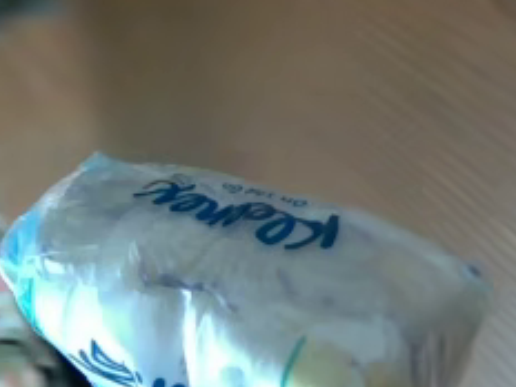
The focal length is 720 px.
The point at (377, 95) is 0.0 centimetres above the tabletop.
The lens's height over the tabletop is 16.2 centimetres.
